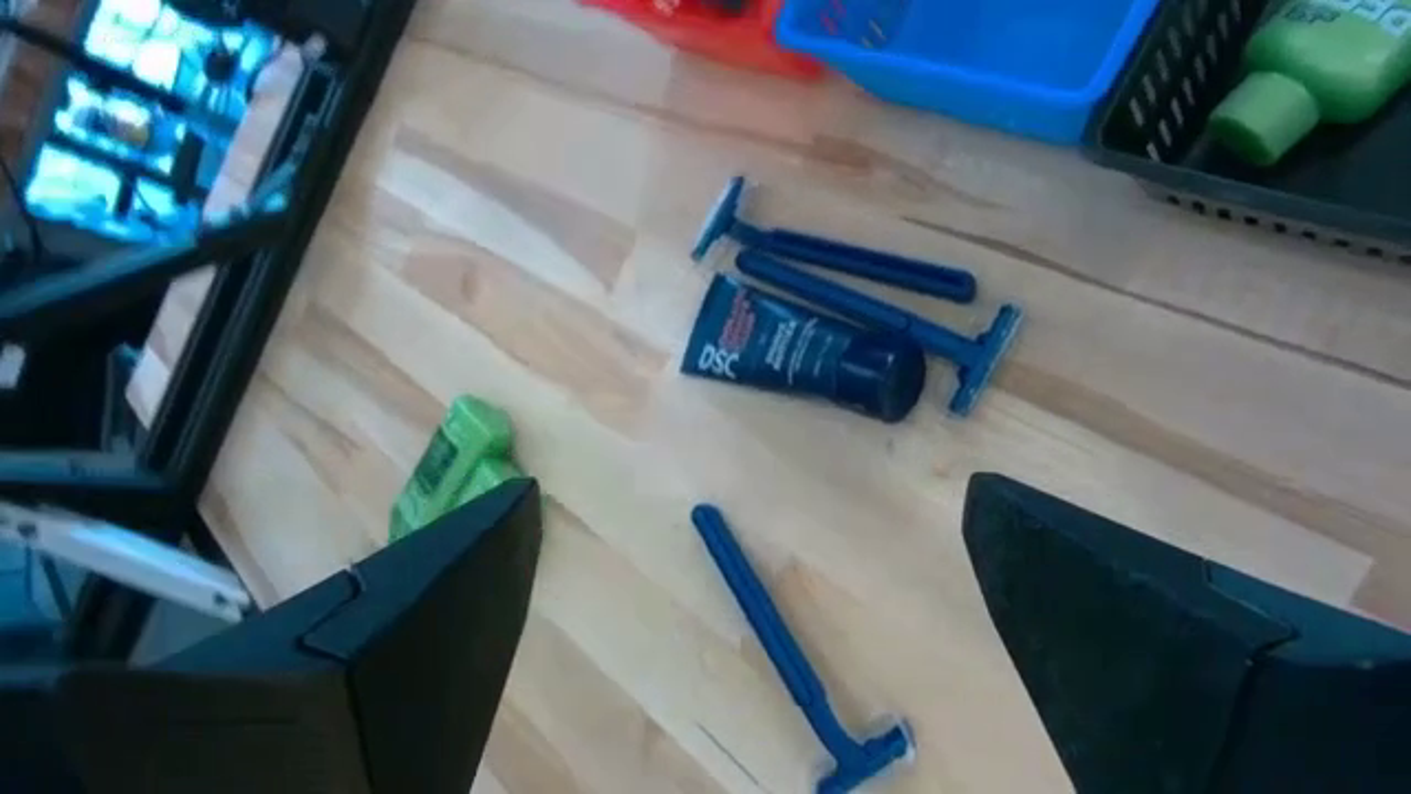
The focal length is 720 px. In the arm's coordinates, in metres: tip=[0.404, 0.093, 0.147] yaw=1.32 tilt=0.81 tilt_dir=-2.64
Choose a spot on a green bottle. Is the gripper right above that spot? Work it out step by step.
Green bottle: at (1330, 51)
Spot straight below the gripper: (1013, 531)
Offset right in the picture ≈ 0.093 m
Offset up in the picture ≈ 0.124 m
Picture right, in the arm's axes = (cos(yaw), sin(yaw)) = (cos(1.32), sin(1.32)) = (0.248, 0.969)
Picture up, in the arm's axes = (-sin(yaw), cos(yaw)) = (-0.969, 0.248)
Move = offset right × picture right + offset up × picture up = 0.093 × (0.248, 0.969) + 0.124 × (-0.969, 0.248) = (-0.097, 0.121) m
New position = tip + move = (0.404, 0.093) + (-0.097, 0.121) = (0.307, 0.214) m
Length of the move = √((-0.097)² + 0.121²) = 0.155 m
Lined up (within 0.02 m)? 0.155 ≥ 0.02, so no
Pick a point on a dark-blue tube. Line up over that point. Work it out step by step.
Dark-blue tube: at (766, 345)
Spot straight below the gripper: (1013, 531)
Offset right in the picture ≈ -0.079 m
Offset up in the picture ≈ 0.070 m
Picture right, in the arm's axes = (cos(yaw), sin(yaw)) = (cos(1.32), sin(1.32)) = (0.248, 0.969)
Picture up, in the arm's axes = (-sin(yaw), cos(yaw)) = (-0.969, 0.248)
Move = offset right × picture right + offset up × picture up = -0.079 × (0.248, 0.969) + 0.070 × (-0.969, 0.248) = (-0.087, -0.059) m
New position = tip + move = (0.404, 0.093) + (-0.087, -0.059) = (0.317, 0.034) m
Length of the move = √((-0.087)² + (-0.059)²) = 0.105 m
Lined up to begin with (within 0.02 m)? 0.105 ≥ 0.02, so no
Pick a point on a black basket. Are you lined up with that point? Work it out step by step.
Black basket: at (1330, 212)
Spot straight below the gripper: (1013, 531)
Offset right in the picture ≈ 0.085 m
Offset up in the picture ≈ 0.071 m
Picture right, in the arm's axes = (cos(yaw), sin(yaw)) = (cos(1.32), sin(1.32)) = (0.248, 0.969)
Picture up, in the arm's axes = (-sin(yaw), cos(yaw)) = (-0.969, 0.248)
Move = offset right × picture right + offset up × picture up = 0.085 × (0.248, 0.969) + 0.071 × (-0.969, 0.248) = (-0.048, 0.100) m
New position = tip + move = (0.404, 0.093) + (-0.048, 0.100) = (0.356, 0.193) m
Length of the move = √((-0.048)² + 0.100²) = 0.111 m
Lined up (within 0.02 m)? 0.111 ≥ 0.02, so no
